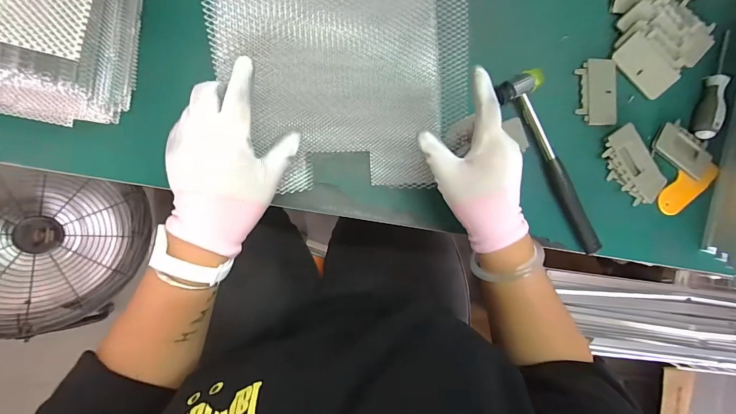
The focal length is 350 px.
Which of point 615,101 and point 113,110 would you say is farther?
point 615,101

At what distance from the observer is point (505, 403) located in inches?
10.29

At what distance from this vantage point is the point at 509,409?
257 mm

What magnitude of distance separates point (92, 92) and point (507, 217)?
41.7 cm

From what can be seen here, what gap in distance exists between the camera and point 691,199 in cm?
48.8

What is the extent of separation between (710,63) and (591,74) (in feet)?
0.591

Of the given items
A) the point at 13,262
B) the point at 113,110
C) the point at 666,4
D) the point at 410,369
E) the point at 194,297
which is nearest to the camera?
the point at 410,369

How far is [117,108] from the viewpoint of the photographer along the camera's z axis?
0.368m

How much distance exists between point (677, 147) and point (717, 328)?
18.19 inches

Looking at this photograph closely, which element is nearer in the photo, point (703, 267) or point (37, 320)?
point (703, 267)

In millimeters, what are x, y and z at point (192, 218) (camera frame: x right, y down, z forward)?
(-149, 10, 299)

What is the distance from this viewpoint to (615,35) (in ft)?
1.509

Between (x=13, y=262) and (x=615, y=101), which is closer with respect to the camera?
(x=615, y=101)

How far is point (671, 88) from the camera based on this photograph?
18.60 inches

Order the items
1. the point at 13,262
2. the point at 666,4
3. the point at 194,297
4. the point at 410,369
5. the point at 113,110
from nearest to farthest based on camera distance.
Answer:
1. the point at 410,369
2. the point at 194,297
3. the point at 113,110
4. the point at 666,4
5. the point at 13,262

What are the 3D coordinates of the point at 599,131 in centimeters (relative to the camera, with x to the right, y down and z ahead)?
(30.6, -9.9, 46.2)

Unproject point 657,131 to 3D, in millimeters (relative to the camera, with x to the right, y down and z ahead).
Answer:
(394, -102, 475)

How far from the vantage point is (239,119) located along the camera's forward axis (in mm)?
289

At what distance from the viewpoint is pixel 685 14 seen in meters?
0.456

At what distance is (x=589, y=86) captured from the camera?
0.456m

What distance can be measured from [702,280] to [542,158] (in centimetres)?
58.4

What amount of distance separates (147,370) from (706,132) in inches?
28.17

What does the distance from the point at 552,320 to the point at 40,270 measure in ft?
3.195
